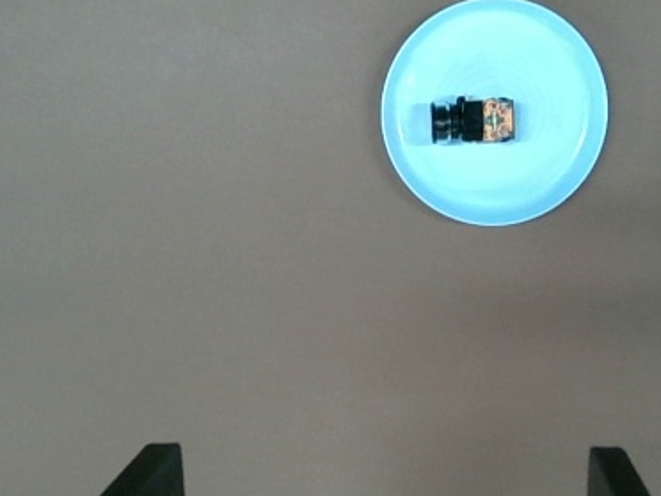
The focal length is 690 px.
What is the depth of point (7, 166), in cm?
59.1
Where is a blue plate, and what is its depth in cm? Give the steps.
Location: (487, 47)
Edge pixels: (382, 111), (608, 111)
Span in the image = 608 - 382 = 226 px
True span ≈ 18.6 cm
Depth = focal length × true span / span in the image = 690 × 18.6 / 226 = 56.8 cm
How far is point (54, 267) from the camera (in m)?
0.607
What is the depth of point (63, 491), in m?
0.644
